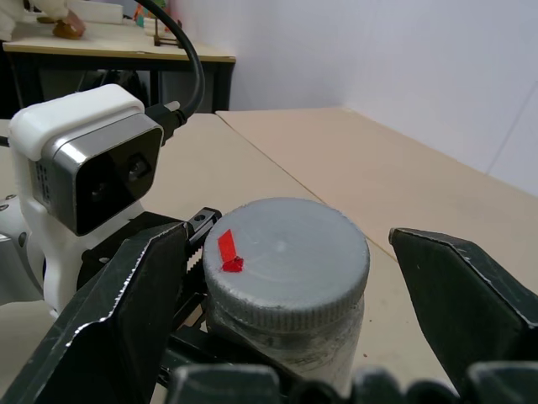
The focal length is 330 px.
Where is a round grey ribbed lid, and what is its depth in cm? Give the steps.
Pixel: (303, 275)
Opposite edges: (203, 264), (368, 264)
Apparent size = 368 − 203 = 165 px
True size ≈ 4.6 cm
Depth = focal length × true size ÷ apparent size = 330 × 4.6 ÷ 165 = 9.2 cm
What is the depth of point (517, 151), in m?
0.597
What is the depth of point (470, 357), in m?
0.069
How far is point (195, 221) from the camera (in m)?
0.156
